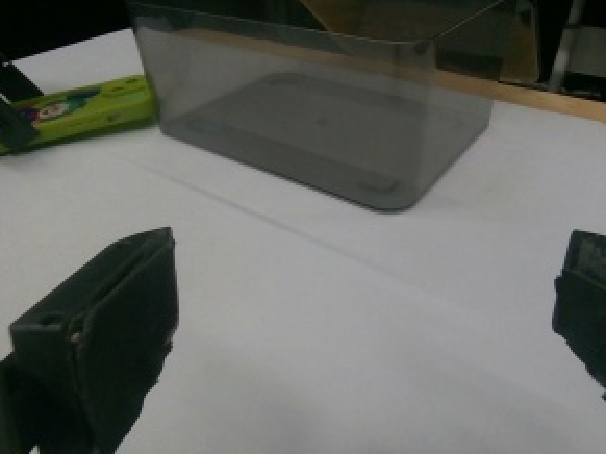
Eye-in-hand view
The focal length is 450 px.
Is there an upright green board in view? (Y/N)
N.

Distance of pixel 215,427 relative to the case @ 76,109?
12.0 inches.

